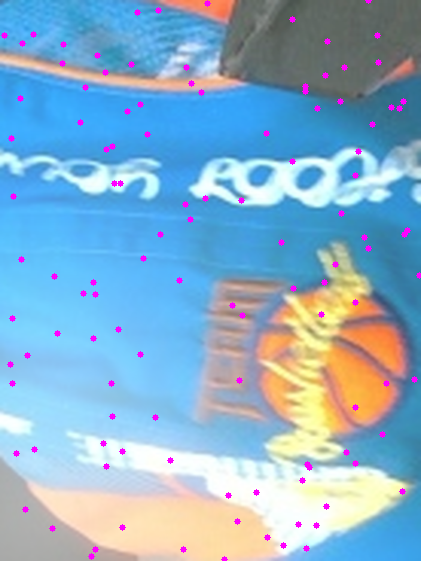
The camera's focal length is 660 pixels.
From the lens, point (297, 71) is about 99 millimeters away.
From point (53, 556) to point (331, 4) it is 1232 millimeters.
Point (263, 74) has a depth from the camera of 100 millimeters.
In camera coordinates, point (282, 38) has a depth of 93 millimeters.
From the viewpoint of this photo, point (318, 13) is 89 millimeters away.
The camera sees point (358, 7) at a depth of 88 millimeters.
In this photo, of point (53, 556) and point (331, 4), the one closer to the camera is point (331, 4).
